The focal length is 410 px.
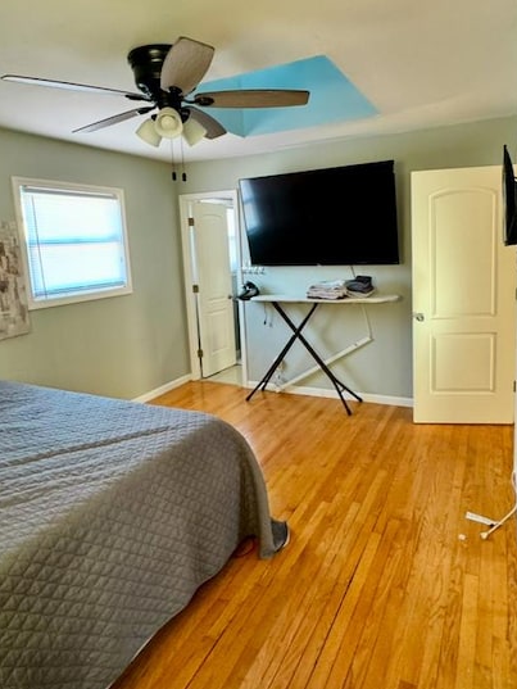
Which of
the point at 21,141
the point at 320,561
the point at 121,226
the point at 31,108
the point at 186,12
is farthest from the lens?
the point at 121,226

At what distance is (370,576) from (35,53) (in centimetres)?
268

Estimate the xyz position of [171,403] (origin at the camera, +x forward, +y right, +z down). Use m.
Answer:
(4.11, -0.81, 0.53)

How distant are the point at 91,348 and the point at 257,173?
2.16 metres

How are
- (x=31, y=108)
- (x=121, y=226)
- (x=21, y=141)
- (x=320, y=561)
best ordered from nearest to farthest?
(x=320, y=561)
(x=31, y=108)
(x=21, y=141)
(x=121, y=226)

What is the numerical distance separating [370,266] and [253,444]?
176 cm

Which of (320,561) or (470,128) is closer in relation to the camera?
(320,561)

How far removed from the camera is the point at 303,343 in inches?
152

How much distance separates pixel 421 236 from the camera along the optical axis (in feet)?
9.61

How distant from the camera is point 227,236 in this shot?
4.79 m

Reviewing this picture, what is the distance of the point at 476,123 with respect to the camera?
2921mm

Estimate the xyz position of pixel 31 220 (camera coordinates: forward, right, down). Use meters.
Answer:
(3.08, -1.65, -0.94)

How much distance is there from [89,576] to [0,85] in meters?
2.29

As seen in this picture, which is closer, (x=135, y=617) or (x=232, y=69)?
(x=135, y=617)

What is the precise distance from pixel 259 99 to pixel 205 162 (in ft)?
8.13

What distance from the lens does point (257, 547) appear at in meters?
2.06

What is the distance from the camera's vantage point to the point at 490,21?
1.47 m

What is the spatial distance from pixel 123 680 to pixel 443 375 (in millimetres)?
2631

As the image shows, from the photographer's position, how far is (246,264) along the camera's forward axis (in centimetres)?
413

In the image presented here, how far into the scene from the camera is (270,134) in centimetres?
314

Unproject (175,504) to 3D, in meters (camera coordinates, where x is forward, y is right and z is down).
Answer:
(1.68, -0.31, 0.59)

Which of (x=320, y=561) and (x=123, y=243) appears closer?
(x=320, y=561)

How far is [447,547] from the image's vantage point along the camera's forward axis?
6.42 ft
